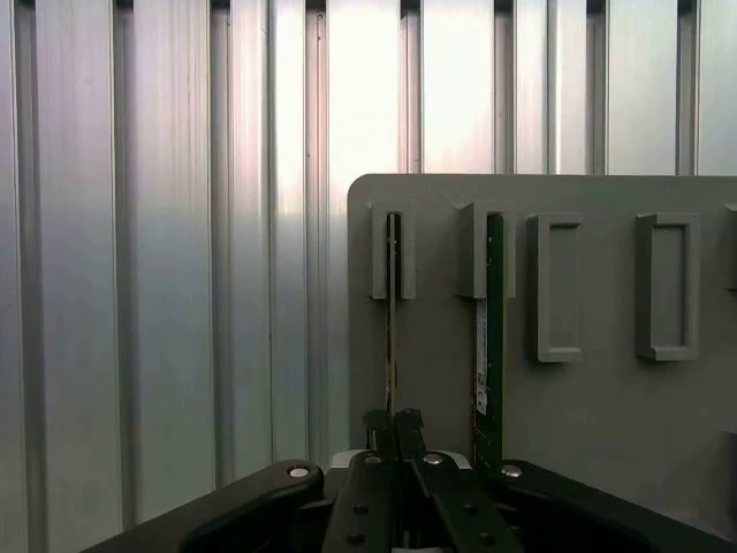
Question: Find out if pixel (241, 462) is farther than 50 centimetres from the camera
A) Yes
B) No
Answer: B) No

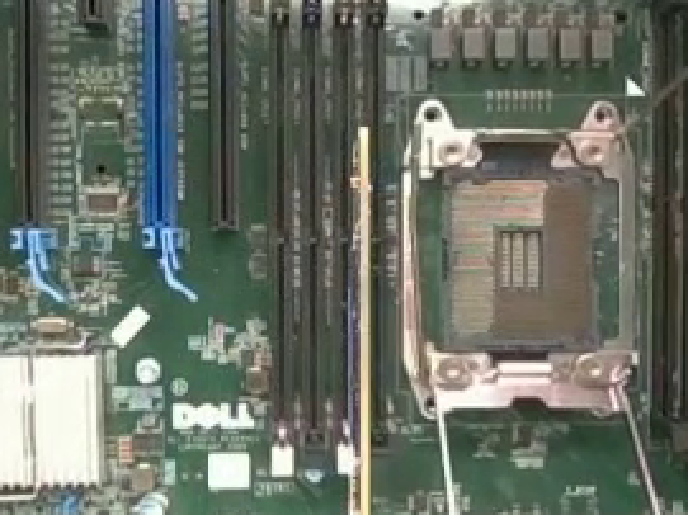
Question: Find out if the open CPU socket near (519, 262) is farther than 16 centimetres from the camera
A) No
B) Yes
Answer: B) Yes

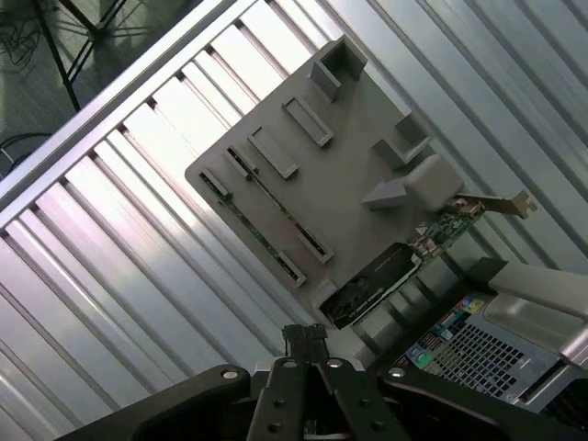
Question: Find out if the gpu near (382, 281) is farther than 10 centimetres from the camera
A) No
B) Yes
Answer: B) Yes

